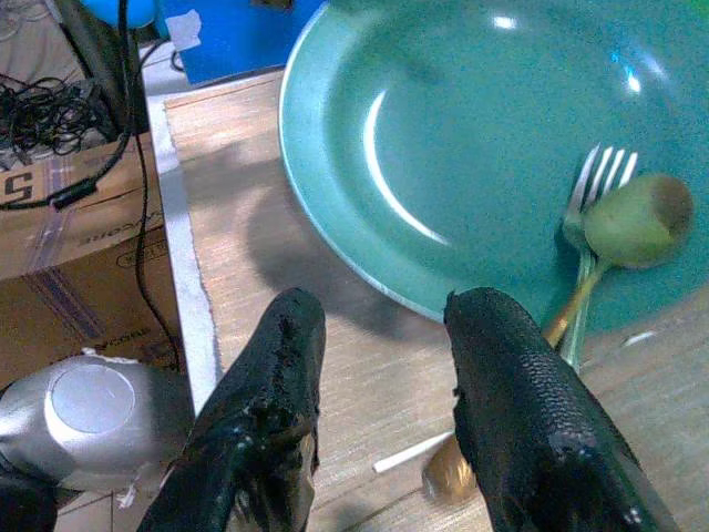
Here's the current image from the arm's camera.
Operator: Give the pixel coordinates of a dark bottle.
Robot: This photo doesn't show any dark bottle.
